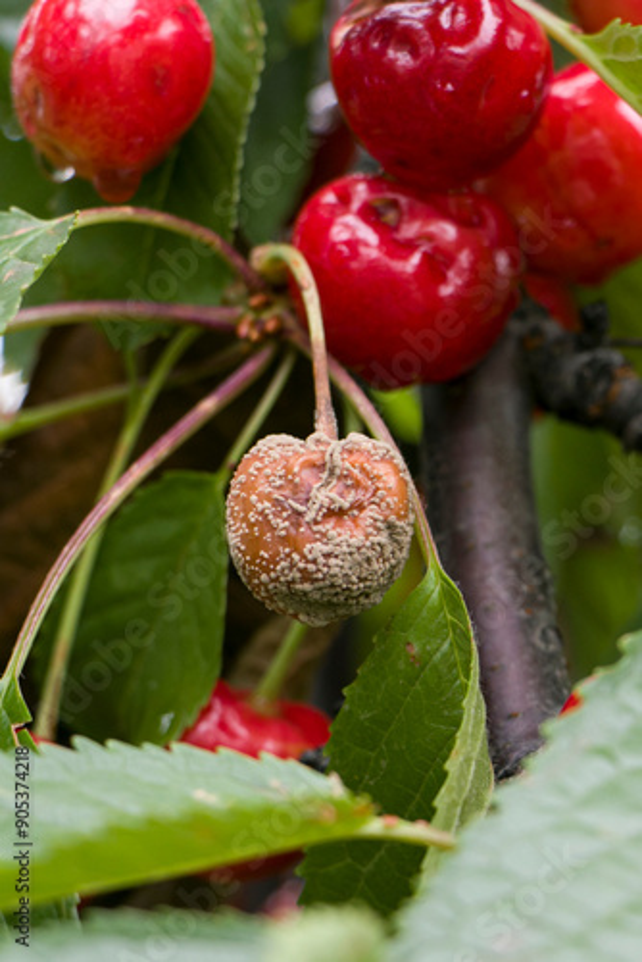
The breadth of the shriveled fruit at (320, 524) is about 1.6 centimetres.
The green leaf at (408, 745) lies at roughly 14.3 centimetres from the camera.
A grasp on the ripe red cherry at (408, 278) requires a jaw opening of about 2.2 centimetres.
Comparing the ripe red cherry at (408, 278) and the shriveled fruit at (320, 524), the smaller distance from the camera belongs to the shriveled fruit.
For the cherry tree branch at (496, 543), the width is 1.0 centimetres.
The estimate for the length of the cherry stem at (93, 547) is 4.5 centimetres.
